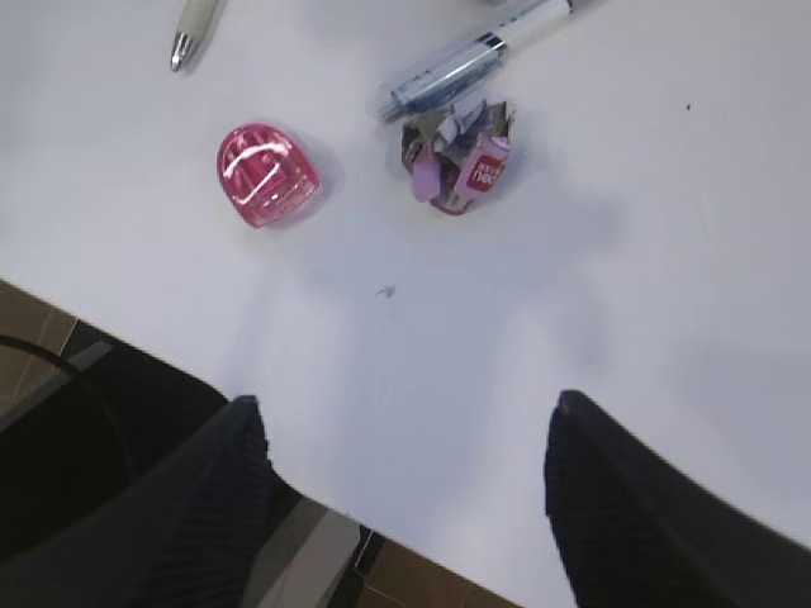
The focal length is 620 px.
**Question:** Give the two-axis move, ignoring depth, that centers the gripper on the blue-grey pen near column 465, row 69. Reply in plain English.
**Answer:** 31 millimeters to the right and 45 millimeters up to line up with the blue-grey pen near column 465, row 69.

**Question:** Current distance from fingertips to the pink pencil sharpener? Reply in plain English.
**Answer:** 173 millimeters away.

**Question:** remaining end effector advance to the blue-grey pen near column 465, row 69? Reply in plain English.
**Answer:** About 183 millimeters.

